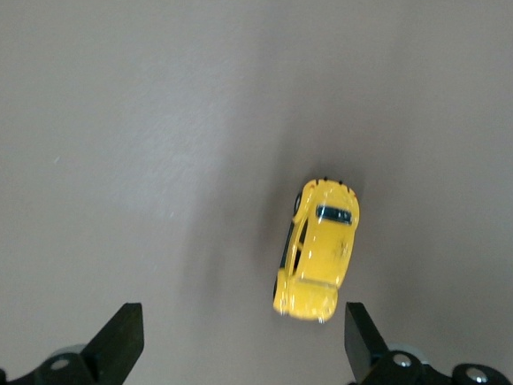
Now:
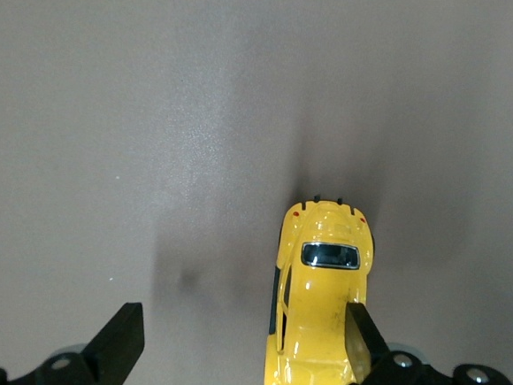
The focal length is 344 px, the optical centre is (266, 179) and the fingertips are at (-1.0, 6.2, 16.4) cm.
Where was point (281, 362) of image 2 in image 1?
[289, 283]
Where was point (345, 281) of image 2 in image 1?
[341, 232]
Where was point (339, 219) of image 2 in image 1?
[339, 193]
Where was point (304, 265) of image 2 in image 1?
[316, 219]
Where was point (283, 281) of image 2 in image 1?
[300, 229]
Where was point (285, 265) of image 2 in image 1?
[302, 219]
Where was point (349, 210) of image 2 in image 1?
[346, 188]
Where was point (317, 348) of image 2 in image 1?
[318, 274]
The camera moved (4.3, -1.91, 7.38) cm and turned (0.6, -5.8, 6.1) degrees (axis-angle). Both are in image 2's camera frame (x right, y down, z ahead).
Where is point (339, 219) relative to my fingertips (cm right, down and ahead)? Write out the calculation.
Match in image 1: (339, 193)
Lens distortion: small
Corrected for the turn = (339, 193) rotated by (-0.6, 5.8, -6.1) degrees = (378, 187)
Parallax in x = 378 − 339 = 39 px
Pixels from centre = 378 − 266 = 112 px
Depth = (focal length × move right − pixels from centre × move ahead) ÷ parallax = (344 × 4.3 − 112 × 7.38) ÷ 39 = (1479.2 − 826.56) ÷ 39 = 652.64 ÷ 39 = 16.7 cm
Right of the camera = (x − centre x) × depth ÷ focal length = (339 − 266) × 16.7 ÷ 344 = 3.5 cm
Down from the camera = (y − centre y) × depth ÷ focal length = (219 − 179) × 16.7 ÷ 344 = 1.9 cm
Offset = (right, down, depth) − fingertips = (3.5, 1.9, 16.7) − (-1.0, 6.2, 16.4) = (4.5, -4.3, 0.3) cm
Between the fingers? no
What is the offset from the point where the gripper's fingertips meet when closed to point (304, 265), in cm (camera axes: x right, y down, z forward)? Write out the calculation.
Match in image 1: (316, 219)
Lens distortion: small
Corrected for the turn = (316, 219) rotated by (-0.6, 5.8, -6.1) degrees = (357, 216)
Parallax in x = 357 − 304 = 53 px
Pixels from centre = 357 − 266 = 91 px
Depth = (focal length × move right − pixels from centre × move ahead) ÷ parallax = (344 × 4.3 − 91 × 7.38) ÷ 53 = (1479.2 − 671.58) ÷ 53 = 807.62 ÷ 53 = 15.2 cm
Right of the camera = (x − centre x) × depth ÷ focal length = (304 − 266) × 15.2 ÷ 344 = 1.7 cm
Down from the camera = (y − centre y) × depth ÷ focal length = (265 − 179) × 15.2 ÷ 344 = 3.8 cm
Offset = (right, down, depth) − fingertips = (1.7, 3.8, 15.2) − (-1.0, 6.2, 16.4) = (2.7, -2.4, -1.2) cm
Between the fingers? no
